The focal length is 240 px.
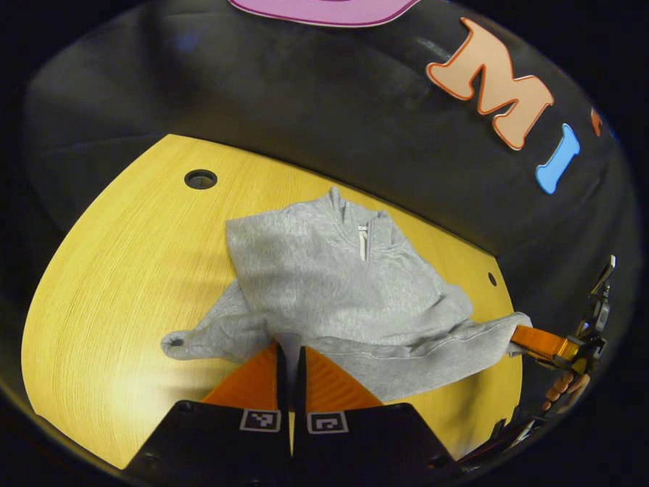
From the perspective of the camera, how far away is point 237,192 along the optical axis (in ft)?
1.09

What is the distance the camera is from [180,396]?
0.450ft

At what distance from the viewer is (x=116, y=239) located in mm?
196

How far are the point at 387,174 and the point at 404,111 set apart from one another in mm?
155

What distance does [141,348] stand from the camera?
0.15 metres

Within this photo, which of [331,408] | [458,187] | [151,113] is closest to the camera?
[331,408]

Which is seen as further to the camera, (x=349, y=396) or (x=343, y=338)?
(x=343, y=338)

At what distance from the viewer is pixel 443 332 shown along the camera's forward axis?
29.2cm

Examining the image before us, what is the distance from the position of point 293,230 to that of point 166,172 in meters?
0.25

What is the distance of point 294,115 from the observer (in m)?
0.34

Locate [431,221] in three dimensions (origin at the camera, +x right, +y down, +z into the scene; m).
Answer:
(0.276, -0.067, 0.552)

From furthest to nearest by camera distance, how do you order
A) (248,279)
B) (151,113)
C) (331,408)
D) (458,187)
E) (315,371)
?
(458,187) → (151,113) → (248,279) → (315,371) → (331,408)

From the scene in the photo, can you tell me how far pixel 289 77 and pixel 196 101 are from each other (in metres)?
0.17

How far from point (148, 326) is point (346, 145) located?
0.43 m

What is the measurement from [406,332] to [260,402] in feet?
0.85

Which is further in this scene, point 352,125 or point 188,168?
point 352,125

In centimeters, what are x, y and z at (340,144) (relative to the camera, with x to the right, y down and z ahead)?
(3.4, -20.9, 39.5)

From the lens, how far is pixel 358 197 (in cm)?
47.7

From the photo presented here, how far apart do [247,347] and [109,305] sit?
159 mm

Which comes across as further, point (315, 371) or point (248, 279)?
point (248, 279)

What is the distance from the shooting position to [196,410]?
0.179 feet

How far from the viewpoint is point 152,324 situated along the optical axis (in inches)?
6.65

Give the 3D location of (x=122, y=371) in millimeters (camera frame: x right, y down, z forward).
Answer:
(-184, 137, 120)
